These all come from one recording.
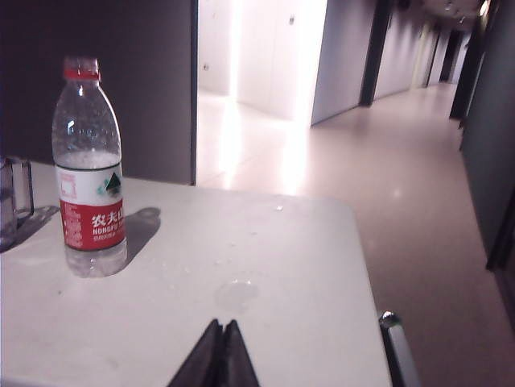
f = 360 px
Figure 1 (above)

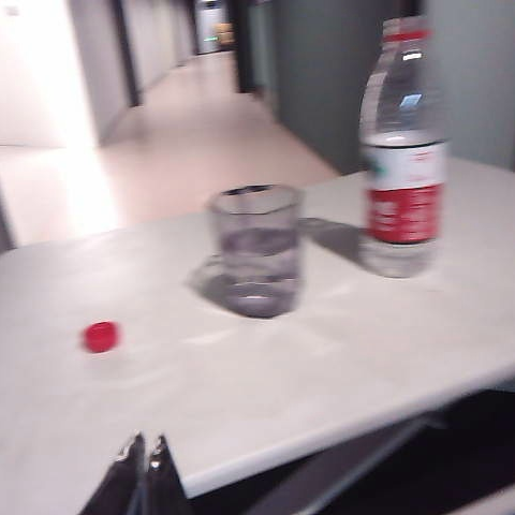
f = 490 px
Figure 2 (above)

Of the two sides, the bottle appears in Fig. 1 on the left.
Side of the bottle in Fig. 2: right.
